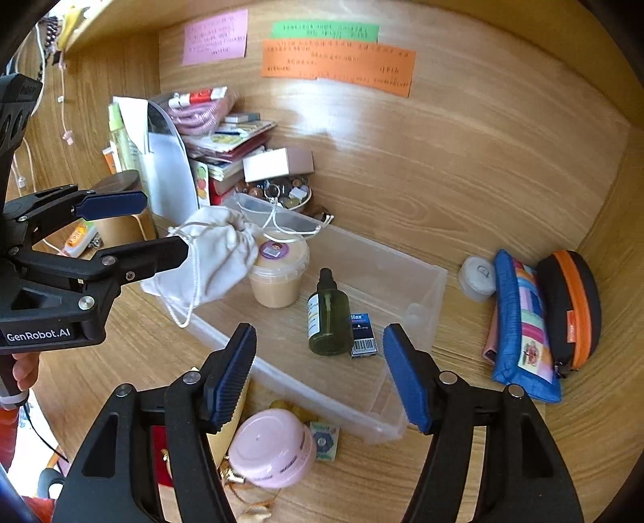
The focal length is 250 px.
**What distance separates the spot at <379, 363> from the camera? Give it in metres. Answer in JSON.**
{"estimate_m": 0.229}

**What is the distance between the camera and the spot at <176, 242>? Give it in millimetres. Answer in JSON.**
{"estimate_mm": 113}

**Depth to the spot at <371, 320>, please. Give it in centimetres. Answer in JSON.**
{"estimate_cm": 26.3}

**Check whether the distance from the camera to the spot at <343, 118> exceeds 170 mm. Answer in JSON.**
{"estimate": true}

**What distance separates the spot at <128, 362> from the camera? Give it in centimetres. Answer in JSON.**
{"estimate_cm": 19.3}

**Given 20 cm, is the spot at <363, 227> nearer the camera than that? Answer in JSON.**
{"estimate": false}

